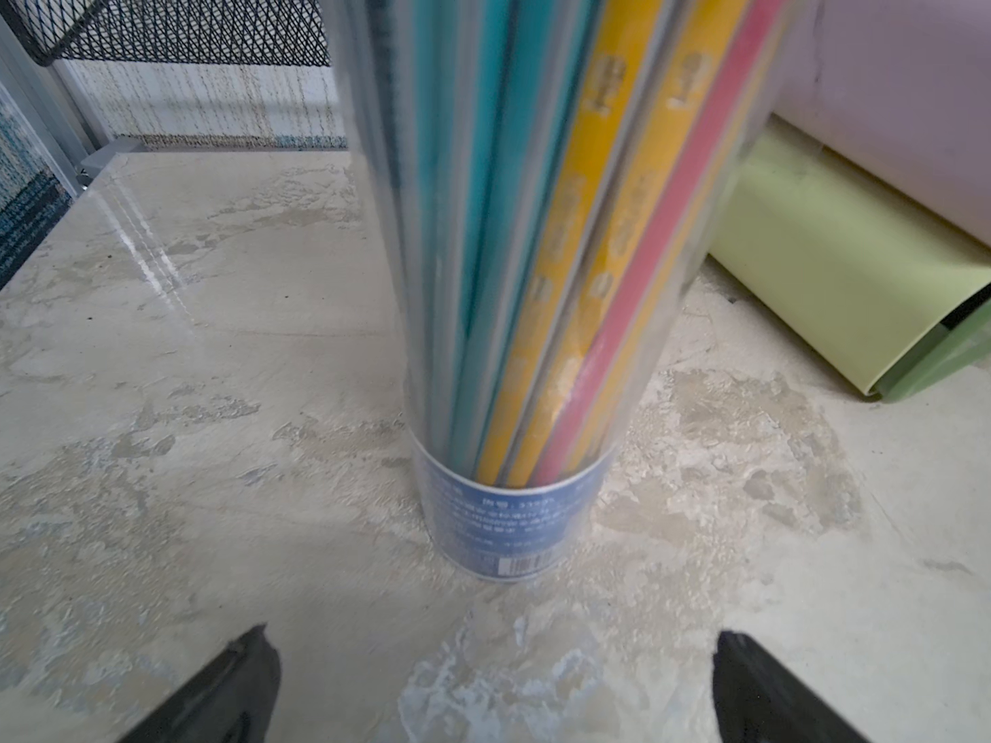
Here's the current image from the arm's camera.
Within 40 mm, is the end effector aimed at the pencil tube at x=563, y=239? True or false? false
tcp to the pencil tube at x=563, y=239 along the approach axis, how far The pencil tube at x=563, y=239 is 0.007 m ahead.
